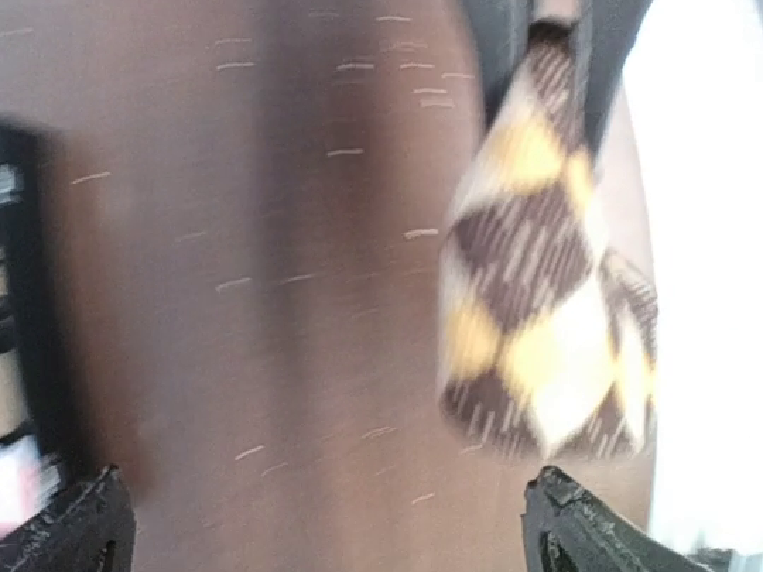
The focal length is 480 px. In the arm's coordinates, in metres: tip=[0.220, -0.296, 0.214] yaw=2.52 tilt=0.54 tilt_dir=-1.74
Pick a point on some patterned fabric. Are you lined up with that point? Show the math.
Patterned fabric: pixel (547, 317)
Spot straight below the gripper: (412, 355)
Offset right in the image ≈ 0.042 m
Offset up in the image ≈ 0.041 m
Image right, in the arm's axes = (cos(yaw), sin(yaw)) = (cos(2.52), sin(2.52)) = (-0.813, 0.582)
Image up, in the arm's axes = (-sin(yaw), cos(yaw)) = (-0.582, -0.813)
Move = offset right × image right + offset up × image up = 0.042 × (-0.813, 0.582) + 0.041 × (-0.582, -0.813) = (-0.058, -0.009) m
Target = tip + move = (0.220, -0.296) + (-0.058, -0.009) = (0.162, -0.305) m
Distance to move = √((-0.058)² + (-0.009)²) = 0.059 m
Lined up (within 0.02 m)? 0.059 ≥ 0.02, so no
